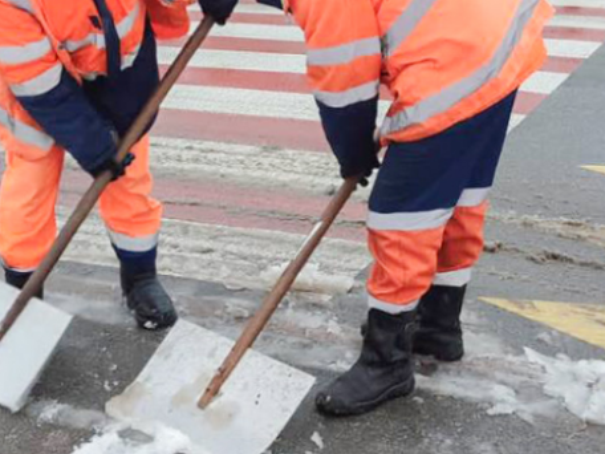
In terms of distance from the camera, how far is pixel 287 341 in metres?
3.62

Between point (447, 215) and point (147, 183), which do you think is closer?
point (447, 215)

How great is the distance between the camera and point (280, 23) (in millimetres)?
9279

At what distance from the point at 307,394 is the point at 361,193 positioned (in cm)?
198

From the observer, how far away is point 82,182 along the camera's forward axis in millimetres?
5333

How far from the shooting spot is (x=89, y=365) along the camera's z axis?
3491mm

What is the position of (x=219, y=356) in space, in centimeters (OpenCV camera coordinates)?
(-24, 38, 321)

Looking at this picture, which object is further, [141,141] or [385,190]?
[141,141]

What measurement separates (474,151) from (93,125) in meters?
1.16

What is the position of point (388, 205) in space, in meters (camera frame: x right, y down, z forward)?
(0.24, -0.06, 3.04)

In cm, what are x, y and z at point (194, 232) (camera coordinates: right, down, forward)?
(-46, 3, 469)

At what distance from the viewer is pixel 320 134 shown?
6.09 m

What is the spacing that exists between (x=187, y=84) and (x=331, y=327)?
3844 mm

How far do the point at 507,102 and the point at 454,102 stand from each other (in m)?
0.25

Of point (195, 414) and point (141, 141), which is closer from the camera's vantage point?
point (195, 414)

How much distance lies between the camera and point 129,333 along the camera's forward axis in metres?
3.70

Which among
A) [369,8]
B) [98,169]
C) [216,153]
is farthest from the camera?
[216,153]

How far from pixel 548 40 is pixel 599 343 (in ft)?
16.5

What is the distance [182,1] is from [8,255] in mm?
998

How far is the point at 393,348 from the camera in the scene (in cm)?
320

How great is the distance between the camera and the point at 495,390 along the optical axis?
3.28 metres

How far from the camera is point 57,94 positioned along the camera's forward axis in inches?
129

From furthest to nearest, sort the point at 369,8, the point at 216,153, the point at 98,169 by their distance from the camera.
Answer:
1. the point at 216,153
2. the point at 98,169
3. the point at 369,8
